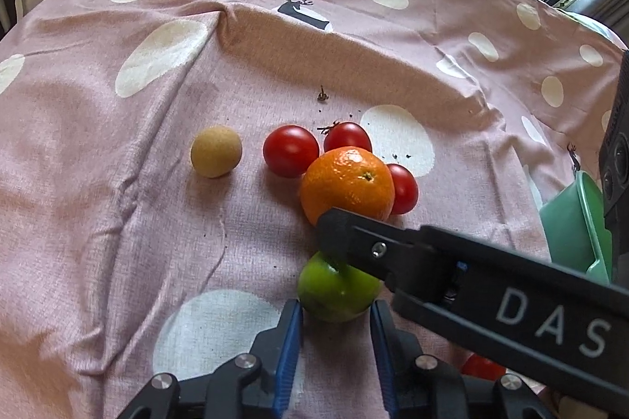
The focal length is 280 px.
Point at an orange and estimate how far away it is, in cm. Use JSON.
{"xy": [348, 178], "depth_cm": 11.9}
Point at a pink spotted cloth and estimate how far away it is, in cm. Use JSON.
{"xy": [114, 267], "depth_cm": 7.8}
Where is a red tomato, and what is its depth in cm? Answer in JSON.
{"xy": [291, 147], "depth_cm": 13.4}
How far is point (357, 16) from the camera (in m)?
0.26
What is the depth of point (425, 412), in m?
0.07
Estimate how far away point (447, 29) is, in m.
0.33
